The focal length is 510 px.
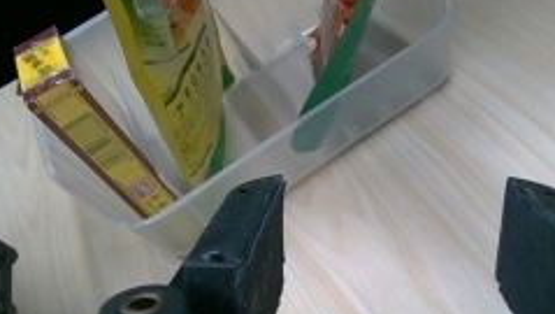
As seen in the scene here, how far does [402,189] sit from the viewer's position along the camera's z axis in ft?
0.918

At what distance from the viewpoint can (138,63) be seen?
225mm

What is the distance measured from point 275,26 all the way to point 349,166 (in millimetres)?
141

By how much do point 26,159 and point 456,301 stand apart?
14.48 inches

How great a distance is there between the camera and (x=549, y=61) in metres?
0.298

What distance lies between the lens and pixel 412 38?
0.352m

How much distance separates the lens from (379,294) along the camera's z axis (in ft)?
0.806

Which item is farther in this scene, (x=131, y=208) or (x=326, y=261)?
(x=131, y=208)

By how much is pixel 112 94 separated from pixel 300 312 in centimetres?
20.8

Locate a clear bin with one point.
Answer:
[398,50]

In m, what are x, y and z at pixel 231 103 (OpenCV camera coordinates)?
(-0.033, -0.040, 0.386)

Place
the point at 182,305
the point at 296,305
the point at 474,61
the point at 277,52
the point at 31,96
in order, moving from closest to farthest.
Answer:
the point at 182,305, the point at 31,96, the point at 296,305, the point at 474,61, the point at 277,52

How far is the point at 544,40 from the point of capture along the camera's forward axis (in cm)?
31.1

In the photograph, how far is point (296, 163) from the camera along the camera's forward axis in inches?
11.53

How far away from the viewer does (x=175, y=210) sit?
10.49 inches

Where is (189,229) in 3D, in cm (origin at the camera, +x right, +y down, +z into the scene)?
(-4.7, 4.0, 28.4)

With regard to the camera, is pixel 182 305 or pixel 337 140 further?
pixel 337 140

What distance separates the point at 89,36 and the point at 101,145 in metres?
0.121
